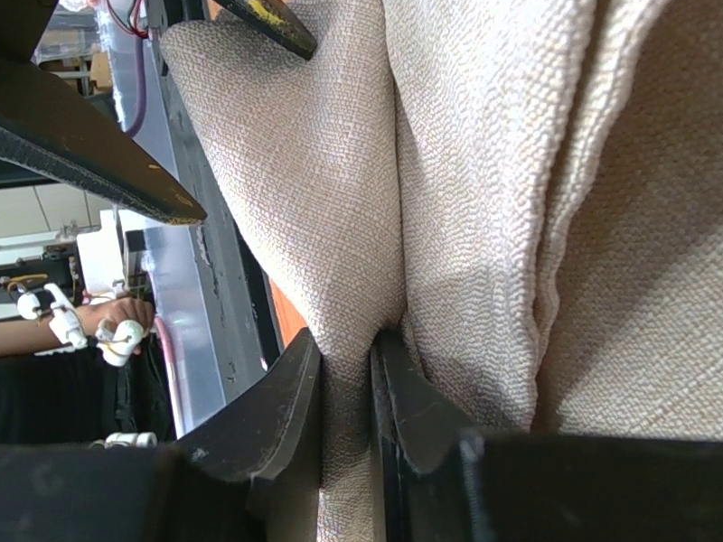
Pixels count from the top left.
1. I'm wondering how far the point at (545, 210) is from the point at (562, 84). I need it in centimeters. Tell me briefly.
Around 2.0 cm.
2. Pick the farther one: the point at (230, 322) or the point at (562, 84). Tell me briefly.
Looks like the point at (230, 322).
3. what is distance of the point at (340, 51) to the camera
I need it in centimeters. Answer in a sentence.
That's 13.0 cm.
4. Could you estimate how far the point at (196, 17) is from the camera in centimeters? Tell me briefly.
Approximately 33.0 cm.
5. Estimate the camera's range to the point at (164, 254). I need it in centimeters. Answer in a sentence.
I'd estimate 60.7 cm.
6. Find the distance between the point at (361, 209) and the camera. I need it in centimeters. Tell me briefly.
12.7 cm from the camera.
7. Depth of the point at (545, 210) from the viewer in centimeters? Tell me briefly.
9.1 cm from the camera.
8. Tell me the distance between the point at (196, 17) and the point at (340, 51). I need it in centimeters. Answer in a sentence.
It's about 23.8 cm.
